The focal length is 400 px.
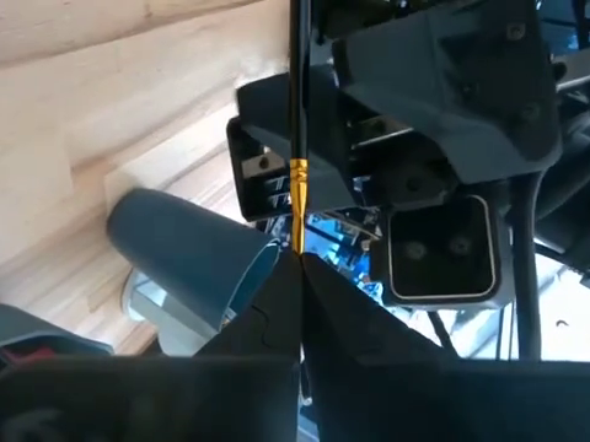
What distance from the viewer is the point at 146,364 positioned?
3.4cm

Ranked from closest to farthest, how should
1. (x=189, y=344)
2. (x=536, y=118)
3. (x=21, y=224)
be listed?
(x=536, y=118) → (x=21, y=224) → (x=189, y=344)

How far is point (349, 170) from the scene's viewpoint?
0.162m

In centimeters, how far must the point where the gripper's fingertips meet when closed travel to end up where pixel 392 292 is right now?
8.7

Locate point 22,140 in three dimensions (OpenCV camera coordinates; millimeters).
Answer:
(-149, -44, 207)

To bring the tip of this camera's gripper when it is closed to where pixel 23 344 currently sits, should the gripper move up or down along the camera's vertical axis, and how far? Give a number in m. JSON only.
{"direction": "down", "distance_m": 0.051}

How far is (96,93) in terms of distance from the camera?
23.9 centimetres

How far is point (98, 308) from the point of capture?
0.352m

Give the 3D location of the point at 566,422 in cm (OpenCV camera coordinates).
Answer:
(2.5, 1.9, 3.8)

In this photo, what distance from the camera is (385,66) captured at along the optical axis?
105 mm

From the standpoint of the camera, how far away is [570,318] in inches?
147.03

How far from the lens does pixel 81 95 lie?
22.9 centimetres

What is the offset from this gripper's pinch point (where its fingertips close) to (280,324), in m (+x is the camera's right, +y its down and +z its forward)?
(-0.005, -0.002, -0.043)

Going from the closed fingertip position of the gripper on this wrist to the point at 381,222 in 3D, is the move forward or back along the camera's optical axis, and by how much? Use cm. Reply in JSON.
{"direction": "forward", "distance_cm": 8.2}

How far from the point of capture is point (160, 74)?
28.5 cm

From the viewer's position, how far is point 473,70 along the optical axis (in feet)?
0.414

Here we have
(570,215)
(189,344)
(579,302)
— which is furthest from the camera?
(579,302)

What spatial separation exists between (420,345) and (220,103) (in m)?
0.360

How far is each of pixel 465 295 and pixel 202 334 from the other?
0.795ft

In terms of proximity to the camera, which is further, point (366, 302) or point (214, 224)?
point (214, 224)

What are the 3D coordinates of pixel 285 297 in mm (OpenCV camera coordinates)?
(-2, 15, 77)

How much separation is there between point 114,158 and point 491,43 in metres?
0.247

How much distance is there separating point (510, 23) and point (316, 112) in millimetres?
65

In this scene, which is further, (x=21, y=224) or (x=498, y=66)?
(x=21, y=224)

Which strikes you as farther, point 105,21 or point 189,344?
point 189,344

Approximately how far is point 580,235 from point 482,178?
10.1cm

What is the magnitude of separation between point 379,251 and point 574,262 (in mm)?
98
